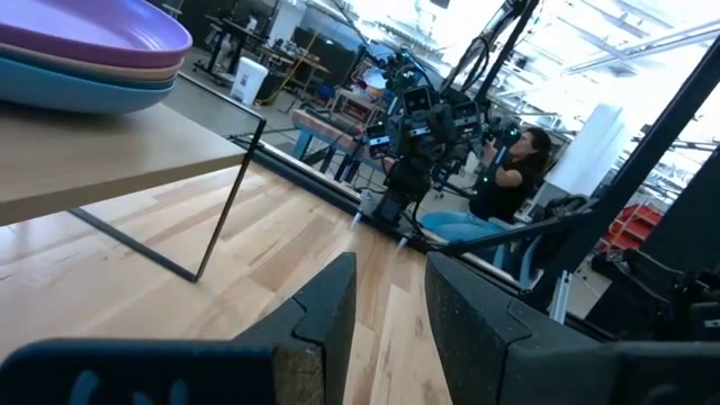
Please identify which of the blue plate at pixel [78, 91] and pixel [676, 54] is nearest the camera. blue plate at pixel [78, 91]
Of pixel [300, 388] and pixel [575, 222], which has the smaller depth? pixel [300, 388]
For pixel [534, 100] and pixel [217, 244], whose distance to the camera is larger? pixel [534, 100]
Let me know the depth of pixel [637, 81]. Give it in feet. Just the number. 11.9
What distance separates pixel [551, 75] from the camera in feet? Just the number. 12.6
